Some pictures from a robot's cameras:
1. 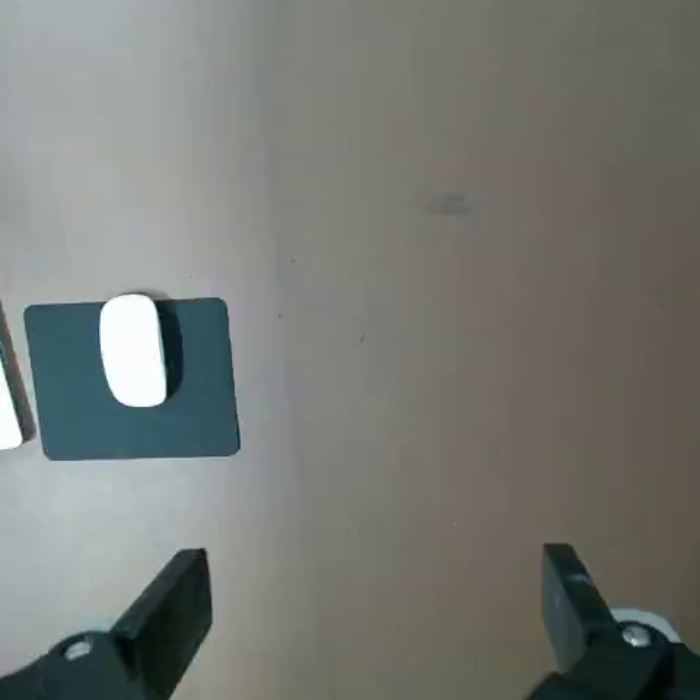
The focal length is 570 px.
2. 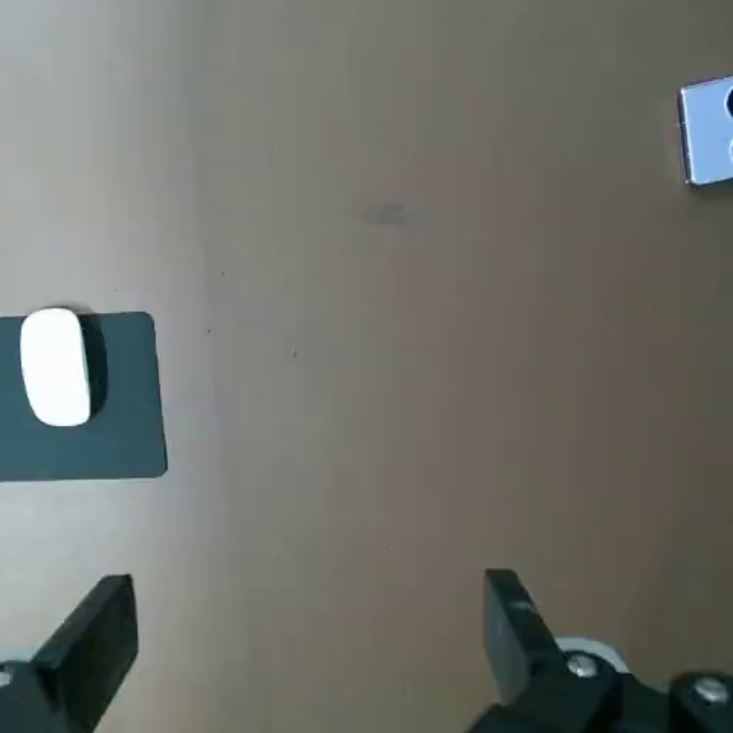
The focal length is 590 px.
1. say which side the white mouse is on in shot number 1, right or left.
Left
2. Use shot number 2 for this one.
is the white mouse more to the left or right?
Left
